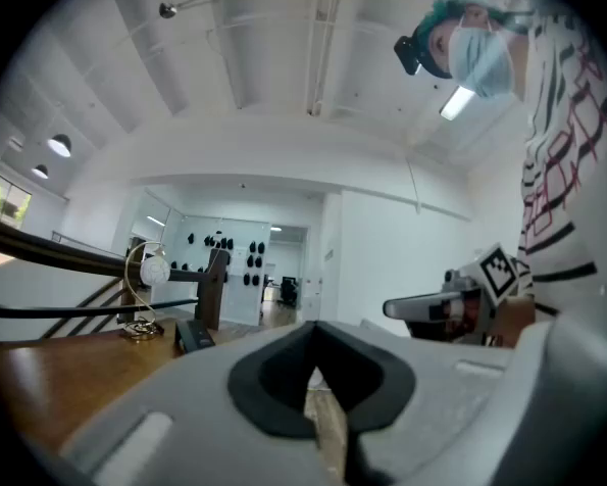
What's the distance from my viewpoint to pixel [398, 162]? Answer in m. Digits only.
1.92
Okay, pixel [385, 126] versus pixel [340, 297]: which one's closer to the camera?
pixel [340, 297]
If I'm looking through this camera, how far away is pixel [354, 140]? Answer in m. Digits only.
1.97
